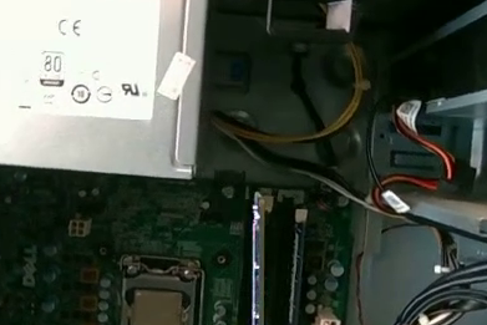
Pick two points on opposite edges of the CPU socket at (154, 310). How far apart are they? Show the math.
True size ≈ 4.7 cm
Endpoints: (122, 308), (198, 313)
Apparent size = √((198 - 122)² + (313 - 308)²) = 76 px
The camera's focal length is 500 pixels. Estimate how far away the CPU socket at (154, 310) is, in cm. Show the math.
Distance = focal length × true size / apparent size = 500 × 4.7 / 76 = 30.9 cm
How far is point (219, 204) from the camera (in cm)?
31.3
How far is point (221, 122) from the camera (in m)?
0.30
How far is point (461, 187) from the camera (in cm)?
23.5
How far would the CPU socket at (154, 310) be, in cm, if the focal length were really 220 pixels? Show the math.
Distance = focal length × true size / apparent size = 220 × 4.7 / 76 = 13.6 cm
